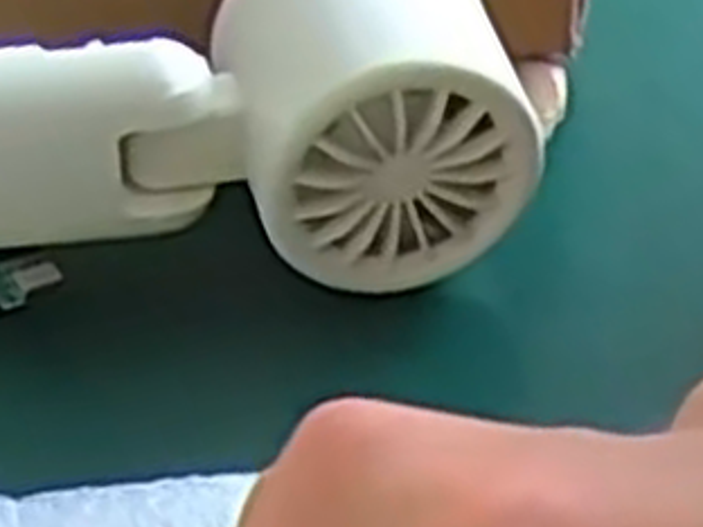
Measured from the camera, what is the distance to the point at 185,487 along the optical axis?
280 millimetres

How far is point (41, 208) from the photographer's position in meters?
0.324

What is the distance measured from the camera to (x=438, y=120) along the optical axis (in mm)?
312

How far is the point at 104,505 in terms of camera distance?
10.93 inches

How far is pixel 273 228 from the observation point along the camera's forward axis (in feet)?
1.054

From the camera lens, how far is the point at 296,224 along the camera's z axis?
1.048 ft

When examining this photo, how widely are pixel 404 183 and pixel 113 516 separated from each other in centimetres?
8.7

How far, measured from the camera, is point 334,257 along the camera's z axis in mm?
326

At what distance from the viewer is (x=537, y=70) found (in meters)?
0.394

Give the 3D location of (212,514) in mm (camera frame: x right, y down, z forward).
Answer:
(-23, 41, 276)

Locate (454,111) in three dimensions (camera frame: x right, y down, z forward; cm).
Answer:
(1.9, -2.8, 31.1)

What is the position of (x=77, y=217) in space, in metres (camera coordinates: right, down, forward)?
(-0.053, -0.009, 0.327)

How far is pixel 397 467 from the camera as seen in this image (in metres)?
0.164
